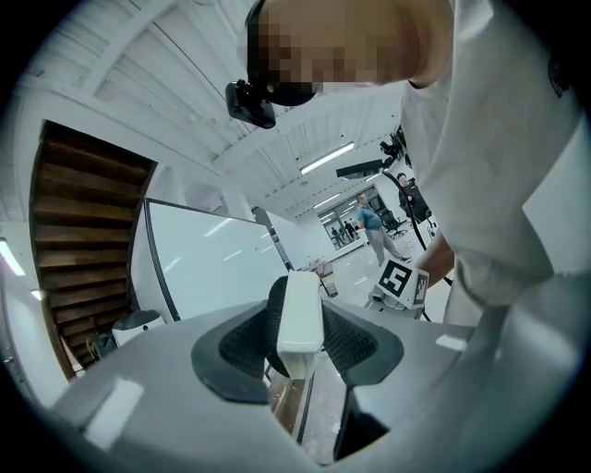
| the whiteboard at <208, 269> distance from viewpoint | 56 cm |
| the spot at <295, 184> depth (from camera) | 338 cm |
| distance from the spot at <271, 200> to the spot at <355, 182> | 309 cm |
